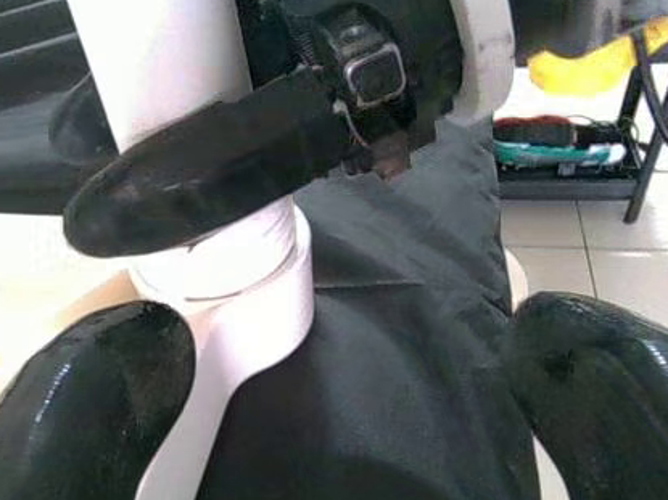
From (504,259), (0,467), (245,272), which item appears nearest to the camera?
(0,467)

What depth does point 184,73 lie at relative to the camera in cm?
13.8

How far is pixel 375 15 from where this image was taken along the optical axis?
131 mm

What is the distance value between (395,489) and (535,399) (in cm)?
13.9

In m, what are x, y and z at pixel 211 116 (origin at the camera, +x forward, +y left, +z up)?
(0.141, 0.026, 0.029)

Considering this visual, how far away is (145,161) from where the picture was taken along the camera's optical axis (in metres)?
0.139

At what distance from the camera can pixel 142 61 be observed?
5.34 inches

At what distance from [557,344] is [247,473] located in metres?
0.170

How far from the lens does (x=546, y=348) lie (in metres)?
0.090

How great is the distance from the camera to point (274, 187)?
0.472 feet

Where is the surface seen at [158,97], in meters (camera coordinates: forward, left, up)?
(0.140, 0.038, 0.033)

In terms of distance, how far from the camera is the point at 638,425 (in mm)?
69

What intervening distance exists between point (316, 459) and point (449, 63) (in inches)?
5.93

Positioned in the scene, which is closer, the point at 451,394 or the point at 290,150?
the point at 290,150

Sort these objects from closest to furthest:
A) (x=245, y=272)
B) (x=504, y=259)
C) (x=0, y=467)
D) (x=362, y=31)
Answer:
(x=0, y=467) → (x=362, y=31) → (x=245, y=272) → (x=504, y=259)

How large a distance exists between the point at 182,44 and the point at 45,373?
0.287 feet

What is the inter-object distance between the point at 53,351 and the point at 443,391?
0.196m

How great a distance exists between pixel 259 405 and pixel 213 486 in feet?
0.122

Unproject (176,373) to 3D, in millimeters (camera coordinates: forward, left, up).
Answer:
(93, 23, -18)

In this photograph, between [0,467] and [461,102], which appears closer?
[0,467]

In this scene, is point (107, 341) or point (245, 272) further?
point (245, 272)

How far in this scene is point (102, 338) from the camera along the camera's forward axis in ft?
0.255

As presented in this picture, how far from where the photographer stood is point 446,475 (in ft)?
0.726
